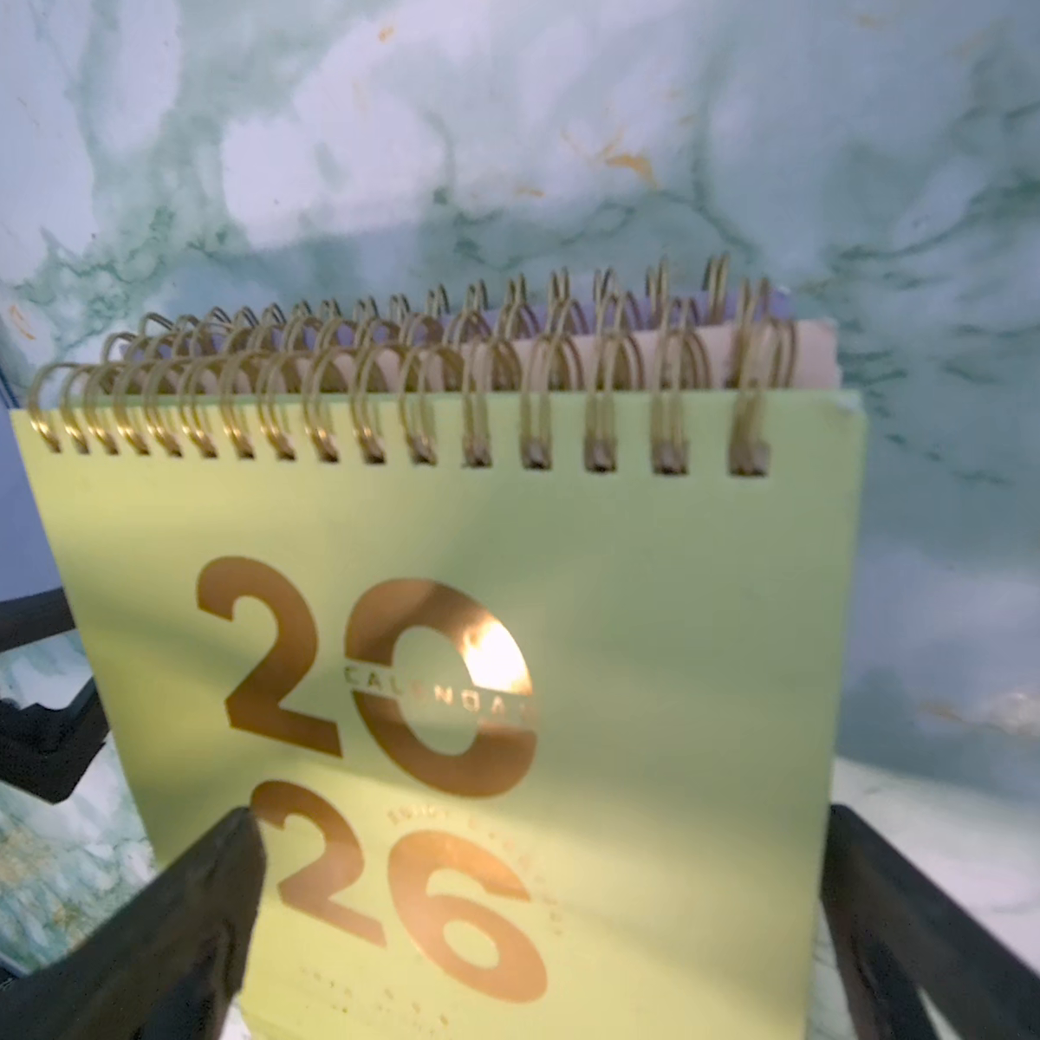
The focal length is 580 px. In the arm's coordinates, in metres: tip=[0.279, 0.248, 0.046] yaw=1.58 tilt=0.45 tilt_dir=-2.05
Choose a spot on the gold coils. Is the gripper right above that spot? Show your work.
Gold coils: pixel (406, 397)
Where the gripper would land: (526, 840)
Gap right in the picture ≈ -0.017 m
Gap up in the picture ≈ 0.067 m
Picture right, in the arm's axes = (cos(yaw), sin(yaw)) = (cos(1.58), sin(1.58)) = (-0.009, 1.000)
Picture up, in the arm's axes = (-sin(yaw), cos(yaw)) = (-1.000, -0.009)
Move = gap right × picture right + gap up × picture up = -0.017 × (-0.009, 1.000) + 0.067 × (-1.000, -0.009) = (-0.067, -0.018) m
Goal = tip + move = (0.279, 0.248) + (-0.067, -0.018) = (0.212, 0.230) m
Distance to move = √((-0.067)² + (-0.018)²) = 0.069 m
Lined up (within 0.02 m)? 0.069 ≥ 0.02, so no
